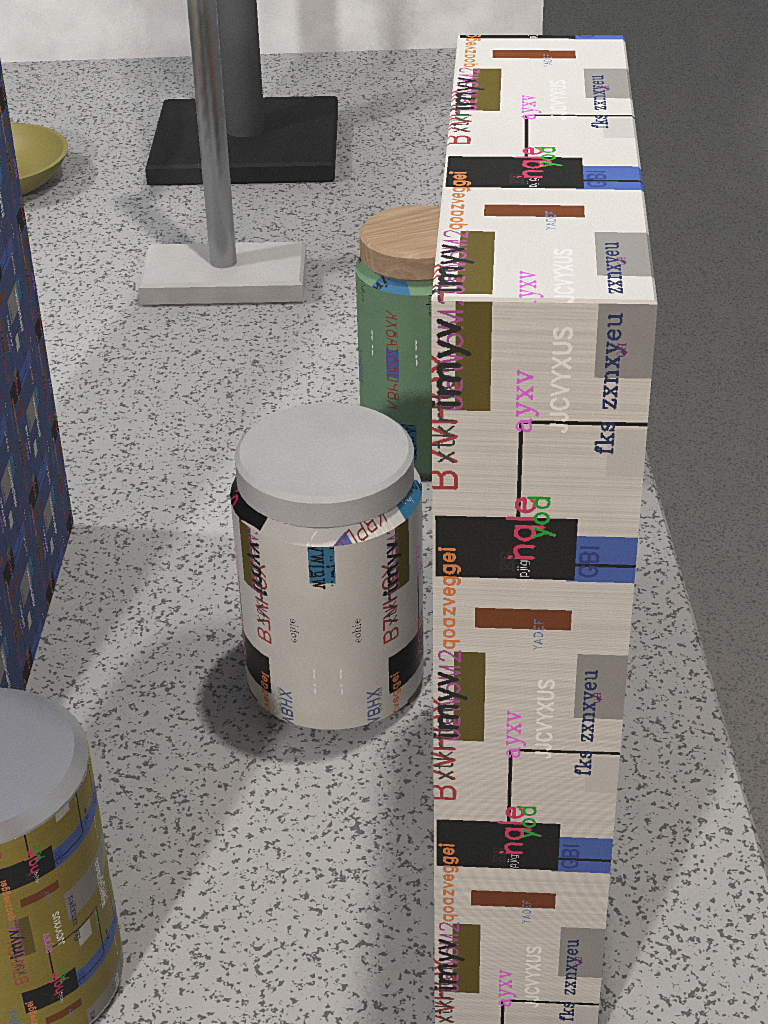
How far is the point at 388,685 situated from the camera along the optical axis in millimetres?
697

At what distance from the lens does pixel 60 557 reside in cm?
80.2

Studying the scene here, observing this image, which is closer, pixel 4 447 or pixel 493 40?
pixel 493 40

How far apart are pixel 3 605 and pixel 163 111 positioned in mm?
615

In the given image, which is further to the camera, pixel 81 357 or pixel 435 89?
pixel 435 89

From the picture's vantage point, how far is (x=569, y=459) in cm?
43.8

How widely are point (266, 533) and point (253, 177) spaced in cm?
54.8

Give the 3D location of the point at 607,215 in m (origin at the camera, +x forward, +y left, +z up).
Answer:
(0.448, -0.059, 0.079)

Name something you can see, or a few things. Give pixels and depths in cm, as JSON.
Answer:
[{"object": "box", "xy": [534, 516], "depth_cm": 44.9}]

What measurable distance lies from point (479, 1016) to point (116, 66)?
95.3 centimetres

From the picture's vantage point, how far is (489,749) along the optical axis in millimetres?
500

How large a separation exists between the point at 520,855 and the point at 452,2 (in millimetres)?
950

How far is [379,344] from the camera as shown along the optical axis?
81.6 cm

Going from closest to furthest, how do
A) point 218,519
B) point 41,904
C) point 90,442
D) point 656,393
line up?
point 41,904 < point 218,519 < point 90,442 < point 656,393

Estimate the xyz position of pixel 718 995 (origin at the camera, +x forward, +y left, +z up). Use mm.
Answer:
(595, -118, -170)

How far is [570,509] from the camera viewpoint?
1.467 ft

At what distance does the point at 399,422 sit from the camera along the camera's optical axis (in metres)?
0.836

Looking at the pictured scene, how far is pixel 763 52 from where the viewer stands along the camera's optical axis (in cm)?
343.7
